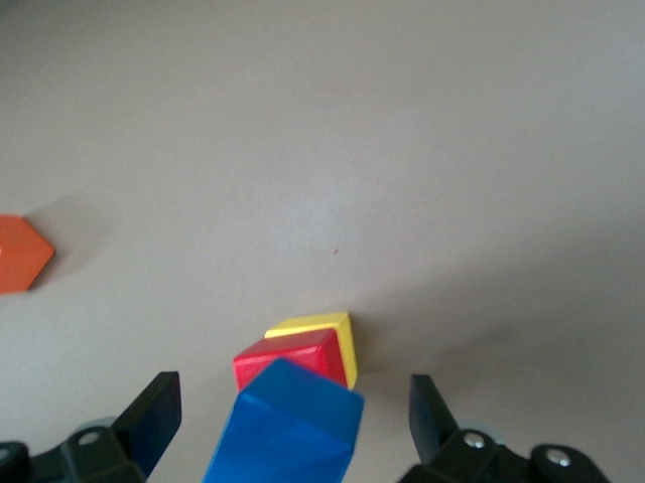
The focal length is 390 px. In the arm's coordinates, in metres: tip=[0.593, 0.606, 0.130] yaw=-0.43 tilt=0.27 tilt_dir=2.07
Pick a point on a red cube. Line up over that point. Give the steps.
Red cube: at (309, 350)
Spot straight below the gripper: (299, 384)
Offset right in the image ≈ -0.004 m
Offset up in the image ≈ 0.007 m
Image right, in the arm's axes = (cos(yaw), sin(yaw)) = (cos(-0.43), sin(-0.43)) = (0.909, -0.417)
Image up, in the arm's axes = (-sin(yaw), cos(yaw)) = (0.417, 0.909)
Move = offset right × image right + offset up × image up = -0.004 × (0.909, -0.417) + 0.007 × (0.417, 0.909) = (-0.001, 0.008) m
New position = tip + move = (0.593, 0.606) + (-0.001, 0.008) = (0.592, 0.614) m
Length of the move = √((-0.001)² + 0.008²) = 0.008 m
Lined up to begin with (within 0.02 m)? 0.008 < 0.02, so yes
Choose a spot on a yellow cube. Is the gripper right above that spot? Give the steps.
Yellow cube: at (341, 331)
Spot straight below the gripper: (299, 384)
Offset right in the image ≈ 0.002 m
Offset up in the image ≈ 0.007 m
Image right, in the arm's axes = (cos(yaw), sin(yaw)) = (cos(-0.43), sin(-0.43)) = (0.909, -0.417)
Image up, in the arm's axes = (-sin(yaw), cos(yaw)) = (0.417, 0.909)
Move = offset right × image right + offset up × image up = 0.002 × (0.909, -0.417) + 0.007 × (0.417, 0.909) = (0.005, 0.006) m
New position = tip + move = (0.593, 0.606) + (0.005, 0.006) = (0.598, 0.612) m
Length of the move = √(0.005² + 0.006²) = 0.008 m
Lined up (within 0.02 m)? 0.008 < 0.02, so yes
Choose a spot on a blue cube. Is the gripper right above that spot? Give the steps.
Blue cube: at (286, 433)
Spot straight below the gripper: (299, 384)
Offset right in the image ≈ 0.002 m
Offset up in the image ≈ -0.010 m
Image right, in the arm's axes = (cos(yaw), sin(yaw)) = (cos(-0.43), sin(-0.43)) = (0.909, -0.417)
Image up, in the arm's axes = (-sin(yaw), cos(yaw)) = (0.417, 0.909)
Move = offset right × image right + offset up × image up = 0.002 × (0.909, -0.417) + (-0.010) × (0.417, 0.909) = (-0.002, -0.010) m
New position = tip + move = (0.593, 0.606) + (-0.002, -0.010) = (0.591, 0.596) m
Length of the move = √((-0.002)² + (-0.010)²) = 0.010 m
Lined up (within 0.02 m)? 0.010 < 0.02, so yes
